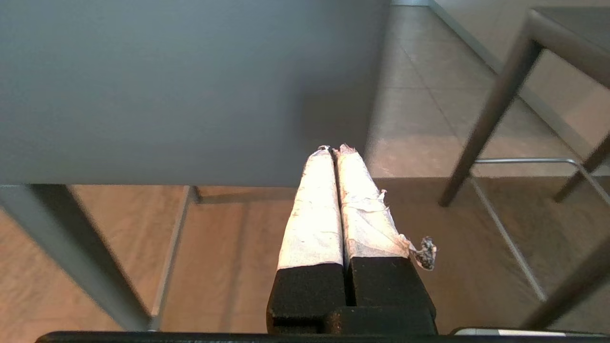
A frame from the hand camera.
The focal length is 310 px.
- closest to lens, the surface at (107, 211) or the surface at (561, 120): The surface at (107, 211)
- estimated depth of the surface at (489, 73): 1.619 m
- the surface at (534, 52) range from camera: 0.605 m
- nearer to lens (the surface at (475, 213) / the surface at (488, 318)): The surface at (488, 318)
